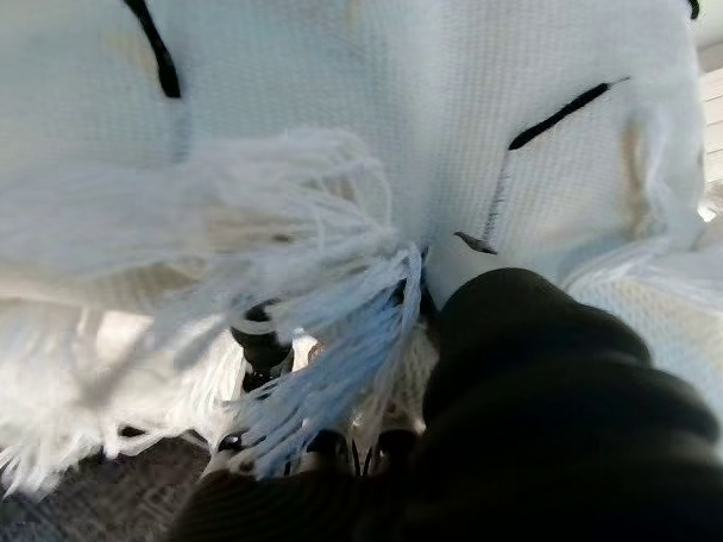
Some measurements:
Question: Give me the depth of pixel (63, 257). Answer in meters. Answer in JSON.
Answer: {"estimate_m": 0.103}

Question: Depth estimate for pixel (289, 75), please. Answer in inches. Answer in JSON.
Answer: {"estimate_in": 4.2}

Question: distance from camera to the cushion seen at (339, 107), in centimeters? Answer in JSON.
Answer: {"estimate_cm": 11.0}

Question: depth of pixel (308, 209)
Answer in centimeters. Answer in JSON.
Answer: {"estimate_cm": 9.6}

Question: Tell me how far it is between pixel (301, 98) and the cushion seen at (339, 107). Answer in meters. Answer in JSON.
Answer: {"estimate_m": 0.011}

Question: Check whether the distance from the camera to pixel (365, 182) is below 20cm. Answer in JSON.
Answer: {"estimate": true}

